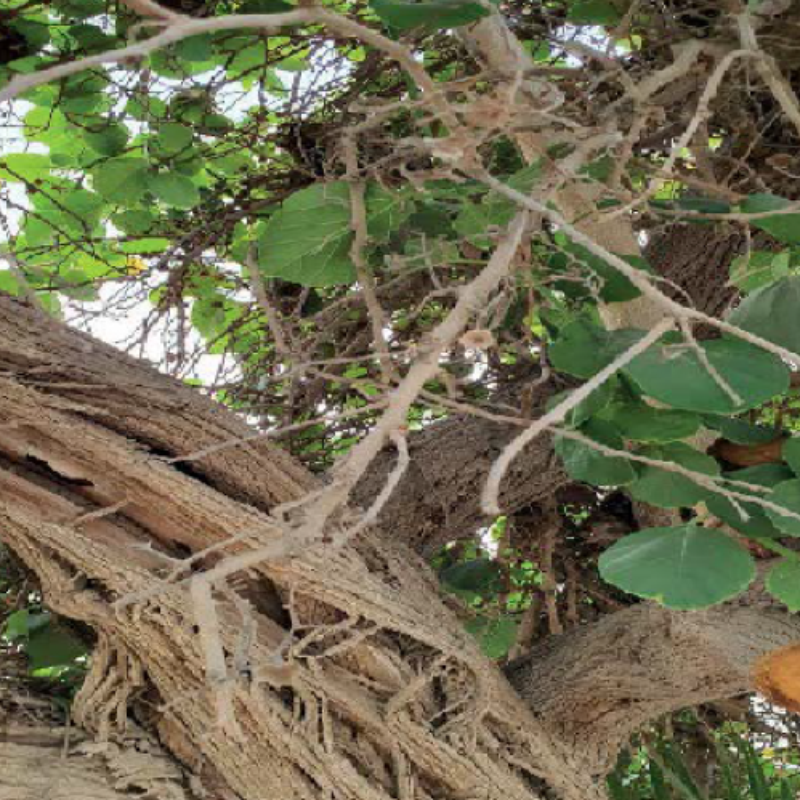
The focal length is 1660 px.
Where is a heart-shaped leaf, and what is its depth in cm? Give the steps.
Position in the image: (678, 566)
Endpoints: (600, 561), (754, 569)
Span in the image = sqrt((754 - 600)^2 + (569 - 561)^2) = 154 px
True span ≈ 9.1 cm
Depth = focal length * true span / span in the image = 1660 * 9.1 / 154 = 98.1 cm
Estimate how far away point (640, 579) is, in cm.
96.8
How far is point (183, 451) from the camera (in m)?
1.102
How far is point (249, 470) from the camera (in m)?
1.130
